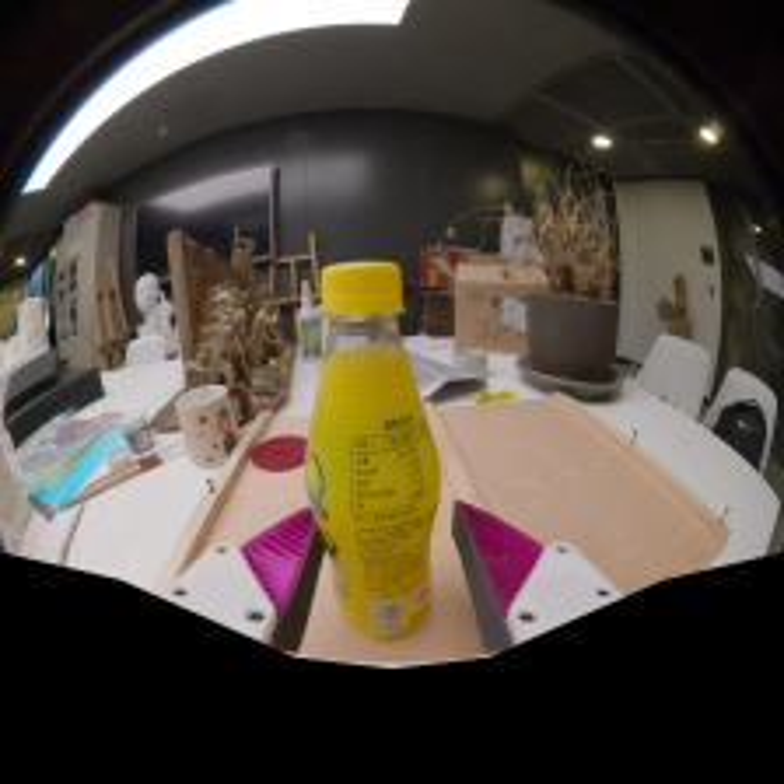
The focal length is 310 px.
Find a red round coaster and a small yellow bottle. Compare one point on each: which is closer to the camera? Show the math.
Red round coaster: pixel (285, 453), depth: about 39.9 cm
Small yellow bottle: pixel (372, 470), depth: about 11.3 cm
Compare the depths: 11.3 < 39.9
Closer to the camera: small yellow bottle
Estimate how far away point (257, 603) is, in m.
0.07
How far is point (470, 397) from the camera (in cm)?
58.0
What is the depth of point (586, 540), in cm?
22.0
